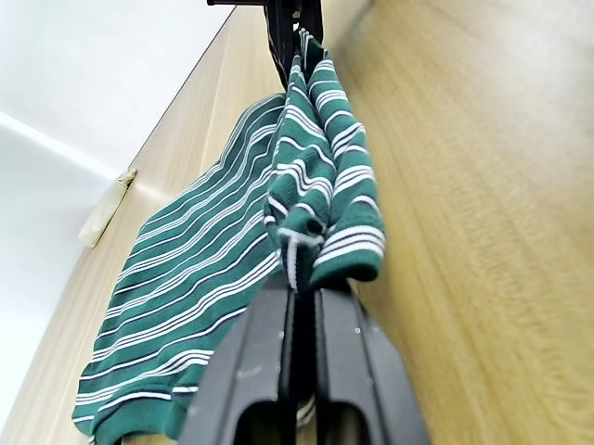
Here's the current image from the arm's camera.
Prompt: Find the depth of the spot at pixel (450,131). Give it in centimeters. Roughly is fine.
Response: about 12 cm

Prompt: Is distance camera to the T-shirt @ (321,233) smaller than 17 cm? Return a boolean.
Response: true

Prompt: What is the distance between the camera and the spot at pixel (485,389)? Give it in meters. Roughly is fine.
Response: about 0.08 m

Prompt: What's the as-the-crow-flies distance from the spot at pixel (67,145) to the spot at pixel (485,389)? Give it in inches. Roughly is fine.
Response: about 44 in

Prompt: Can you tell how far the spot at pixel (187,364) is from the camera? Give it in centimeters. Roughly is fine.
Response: about 14 cm

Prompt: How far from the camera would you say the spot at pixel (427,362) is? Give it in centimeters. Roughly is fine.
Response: about 9 cm

